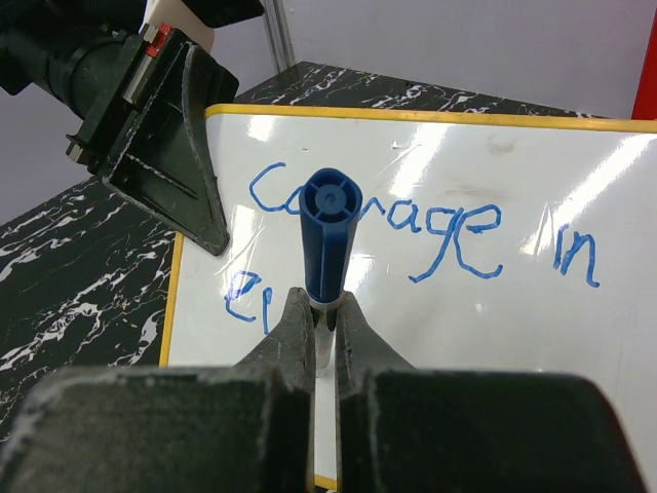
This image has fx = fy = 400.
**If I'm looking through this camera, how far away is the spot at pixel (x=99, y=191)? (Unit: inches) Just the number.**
21.0

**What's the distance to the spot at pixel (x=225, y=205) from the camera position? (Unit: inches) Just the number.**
9.5

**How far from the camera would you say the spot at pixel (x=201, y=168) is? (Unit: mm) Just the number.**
235

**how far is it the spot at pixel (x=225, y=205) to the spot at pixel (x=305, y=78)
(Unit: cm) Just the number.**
54.6

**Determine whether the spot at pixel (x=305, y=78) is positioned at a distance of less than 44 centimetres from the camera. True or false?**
False.

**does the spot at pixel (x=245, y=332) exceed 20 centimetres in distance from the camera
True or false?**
True.

